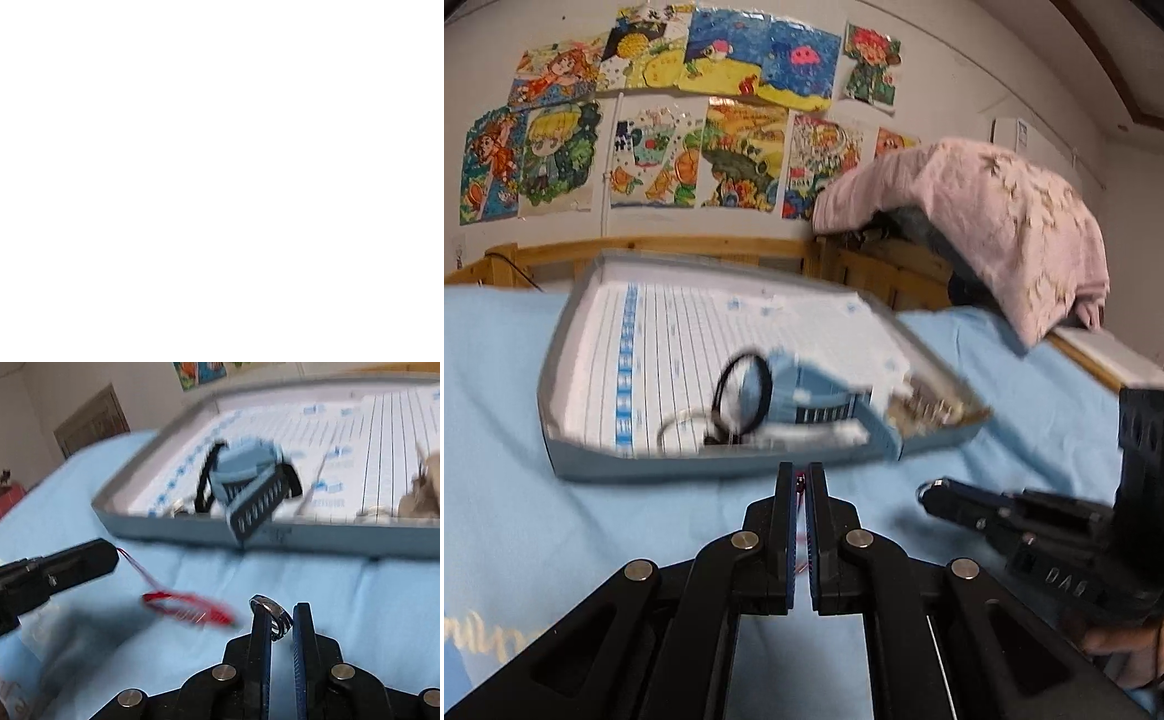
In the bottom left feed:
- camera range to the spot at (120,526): 25.8 cm
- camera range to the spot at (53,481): 45.7 cm
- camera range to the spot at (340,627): 12.8 cm
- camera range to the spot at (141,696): 7.0 cm
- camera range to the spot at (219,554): 21.0 cm
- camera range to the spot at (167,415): 136.7 cm
